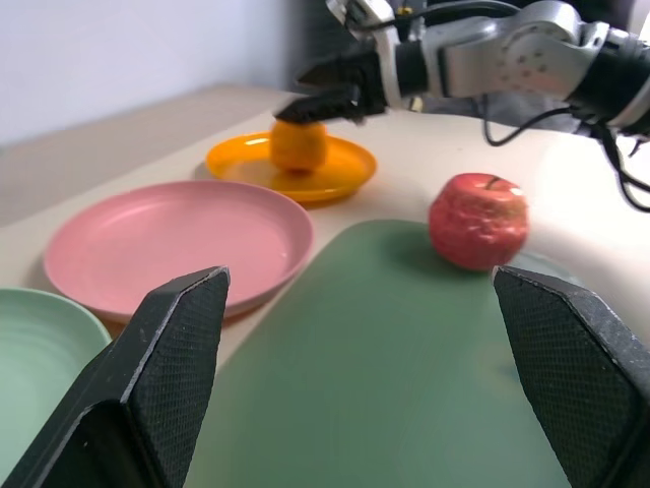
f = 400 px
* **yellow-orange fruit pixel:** 297,145
